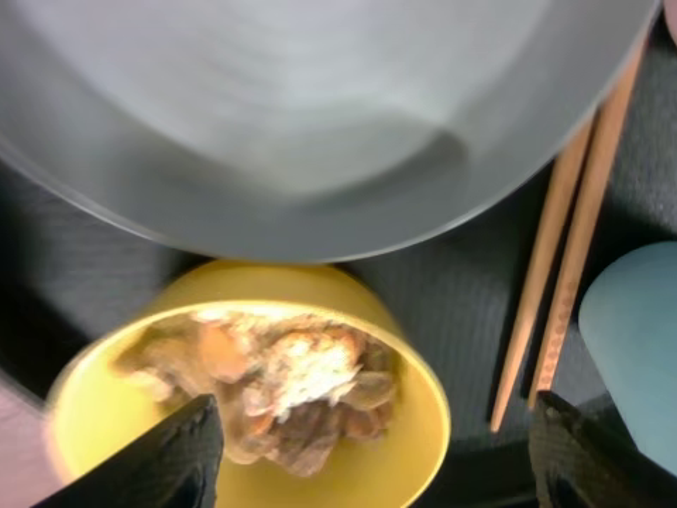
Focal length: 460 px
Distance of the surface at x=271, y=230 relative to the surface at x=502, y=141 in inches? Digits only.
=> 3.2
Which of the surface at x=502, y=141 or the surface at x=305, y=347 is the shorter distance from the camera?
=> surface at x=502, y=141
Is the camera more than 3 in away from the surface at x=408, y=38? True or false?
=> True.
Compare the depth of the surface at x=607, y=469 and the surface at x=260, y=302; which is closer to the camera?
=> surface at x=607, y=469
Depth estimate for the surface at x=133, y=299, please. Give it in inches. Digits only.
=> 6.9
